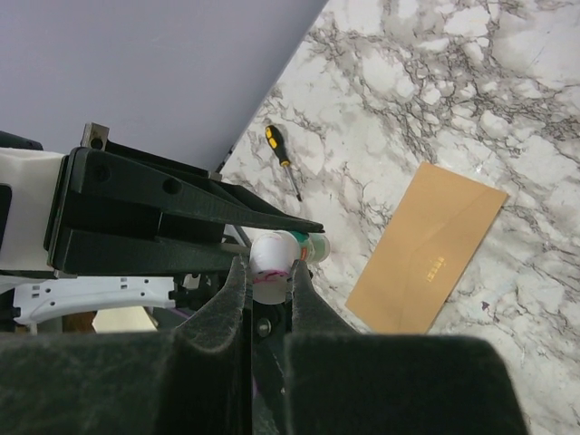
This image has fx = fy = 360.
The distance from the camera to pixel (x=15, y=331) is 44.2 cm.
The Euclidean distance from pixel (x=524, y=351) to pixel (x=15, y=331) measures 58.7 cm.
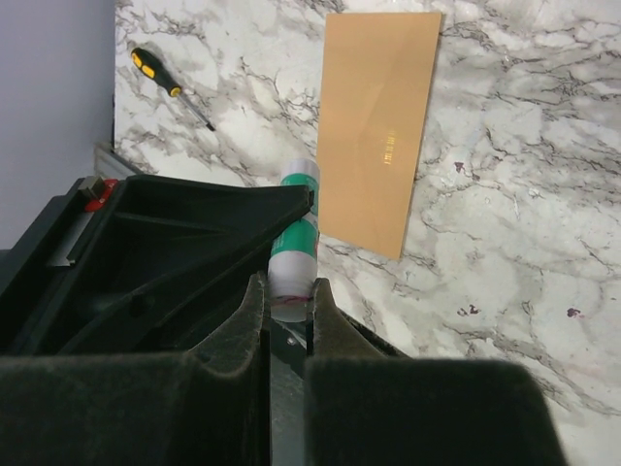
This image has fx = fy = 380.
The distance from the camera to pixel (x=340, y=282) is 44.3 cm.
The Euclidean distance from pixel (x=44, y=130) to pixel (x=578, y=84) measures 68.1 cm.
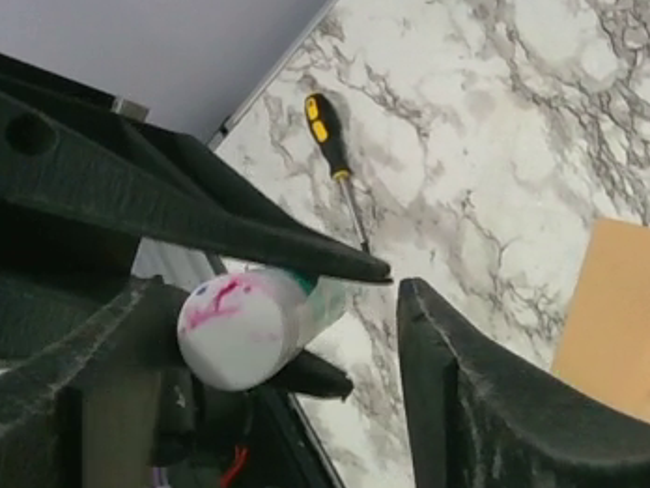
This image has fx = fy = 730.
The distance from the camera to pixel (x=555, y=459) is 5.7 cm.
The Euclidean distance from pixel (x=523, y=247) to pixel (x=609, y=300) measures 7.0 cm.
